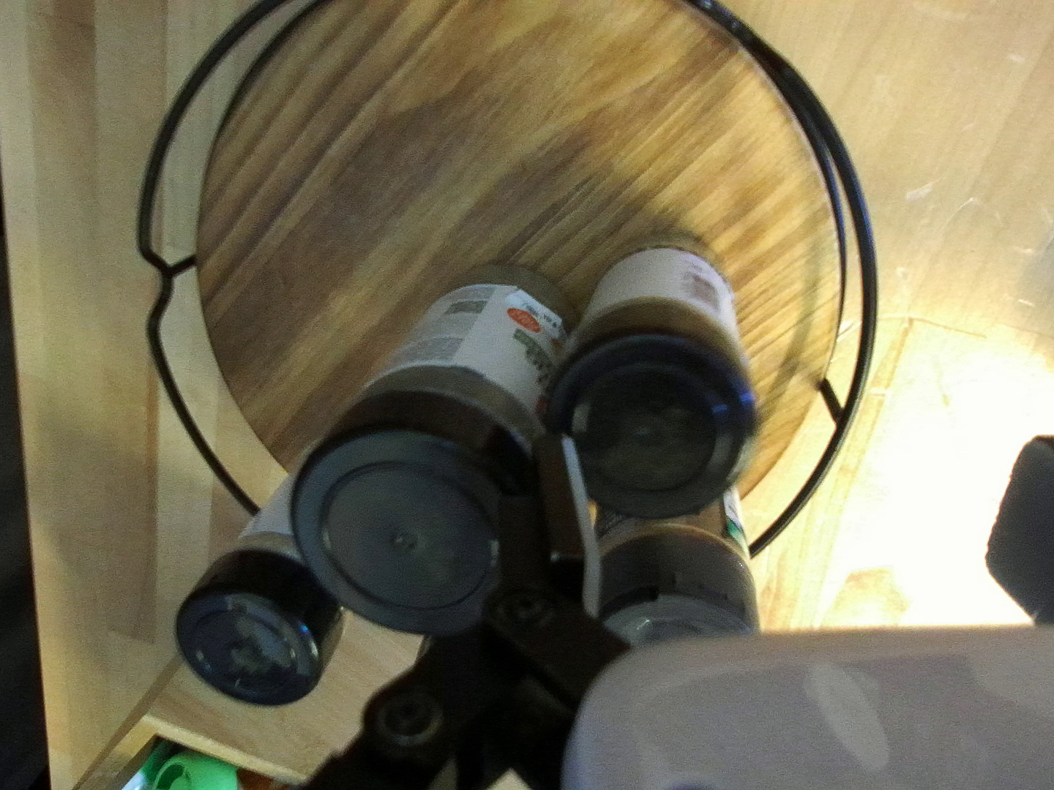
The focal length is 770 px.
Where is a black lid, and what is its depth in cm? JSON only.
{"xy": [648, 396], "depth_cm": 16.5}
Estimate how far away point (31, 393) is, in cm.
36.7
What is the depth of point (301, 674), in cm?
21.8
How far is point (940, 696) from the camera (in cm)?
7.4
